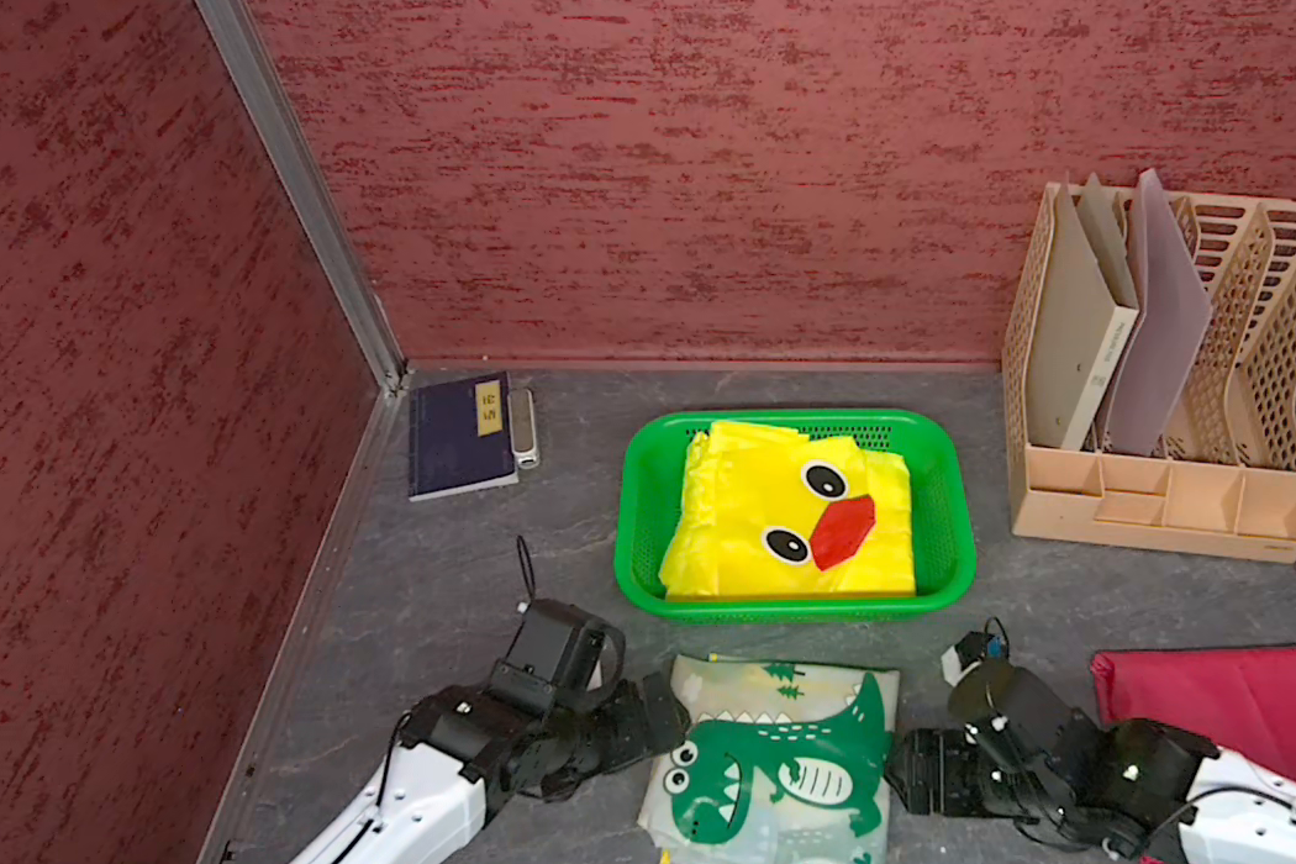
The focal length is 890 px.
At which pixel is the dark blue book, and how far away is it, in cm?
(461, 435), 114.3 cm
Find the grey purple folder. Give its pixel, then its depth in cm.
(1174, 311), 95.2 cm
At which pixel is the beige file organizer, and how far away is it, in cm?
(1160, 364), 102.0 cm
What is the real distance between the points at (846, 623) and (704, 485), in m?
0.226
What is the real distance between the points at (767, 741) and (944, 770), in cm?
20.8
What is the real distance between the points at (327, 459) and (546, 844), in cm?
56.6
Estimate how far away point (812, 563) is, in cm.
99.2
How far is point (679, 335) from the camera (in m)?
1.233
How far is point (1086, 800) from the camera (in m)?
0.581
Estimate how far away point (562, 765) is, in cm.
68.1
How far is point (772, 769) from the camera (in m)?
0.838
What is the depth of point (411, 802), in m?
0.525
